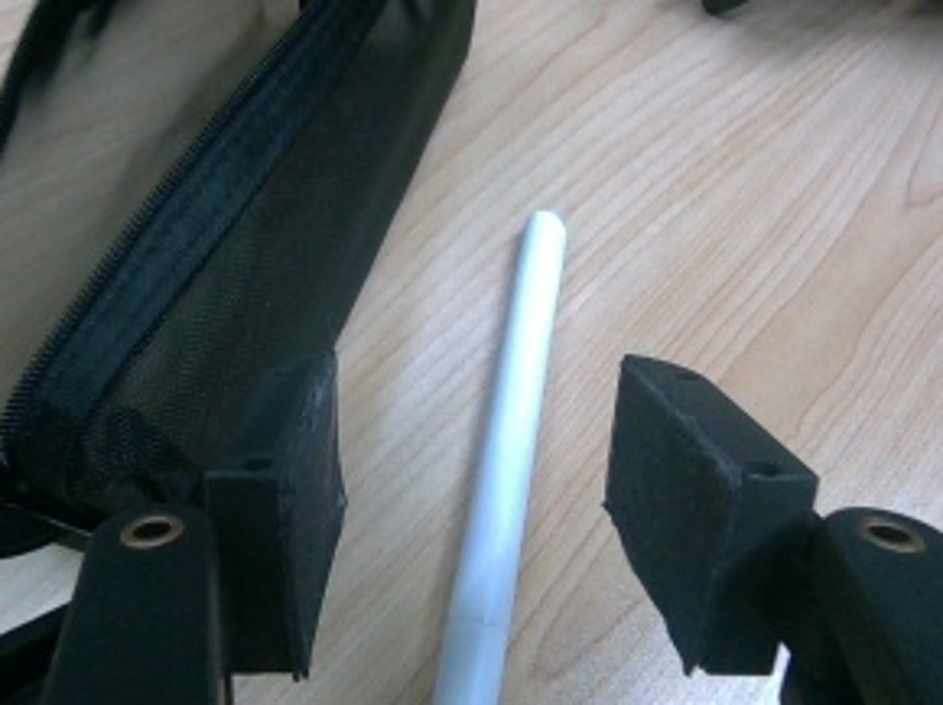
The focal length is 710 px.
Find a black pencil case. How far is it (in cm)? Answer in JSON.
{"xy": [95, 365], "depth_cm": 11.0}
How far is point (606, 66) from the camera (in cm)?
25.4
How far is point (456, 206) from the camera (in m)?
0.218
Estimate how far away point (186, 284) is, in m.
0.118
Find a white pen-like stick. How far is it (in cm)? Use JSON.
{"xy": [486, 576], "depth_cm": 15.1}
